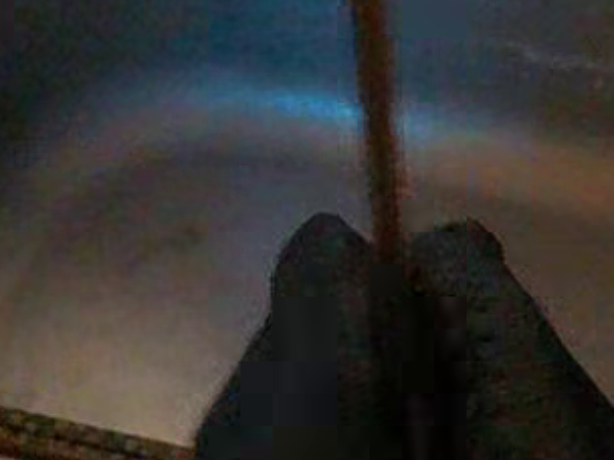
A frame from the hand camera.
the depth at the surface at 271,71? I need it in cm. Around 35.8cm.
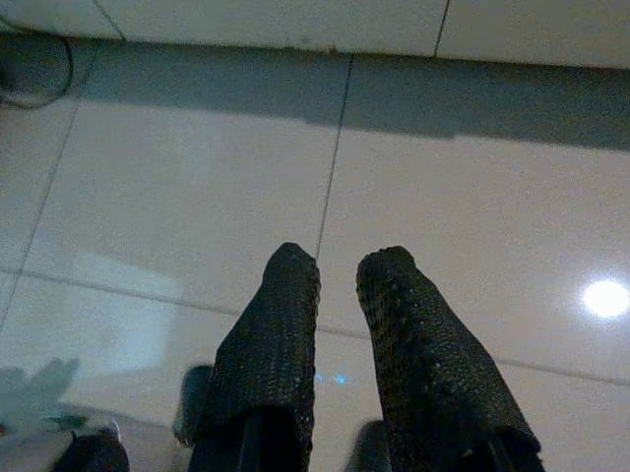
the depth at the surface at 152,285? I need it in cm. Around 70.0cm.
